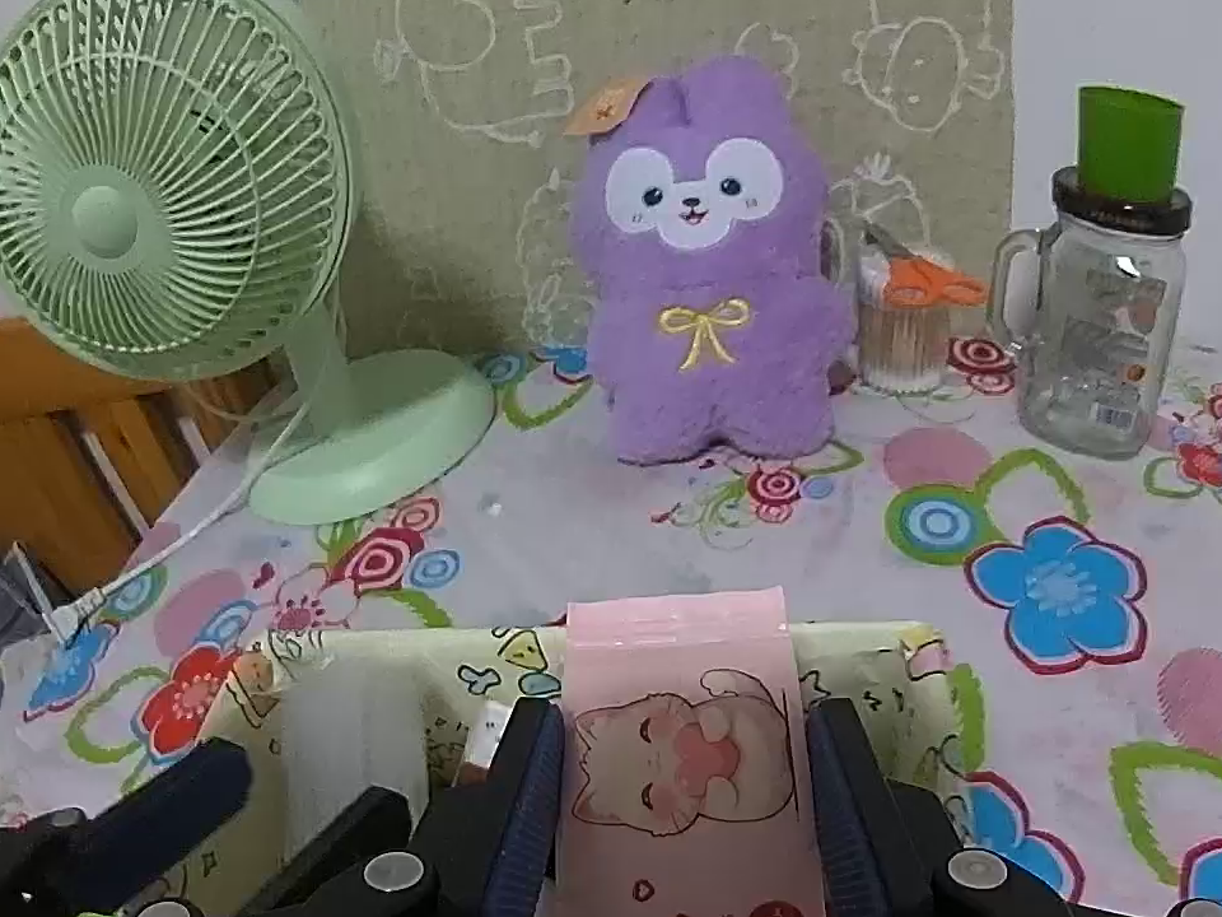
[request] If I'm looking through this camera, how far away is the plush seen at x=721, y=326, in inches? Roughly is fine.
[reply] approximately 15 in
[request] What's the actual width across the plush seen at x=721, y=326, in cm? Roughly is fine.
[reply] approximately 12 cm
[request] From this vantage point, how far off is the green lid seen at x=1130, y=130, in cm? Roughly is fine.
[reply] approximately 28 cm
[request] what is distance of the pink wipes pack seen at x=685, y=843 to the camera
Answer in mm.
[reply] approximately 110 mm
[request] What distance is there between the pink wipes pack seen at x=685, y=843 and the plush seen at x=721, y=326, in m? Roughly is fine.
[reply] approximately 0.30 m
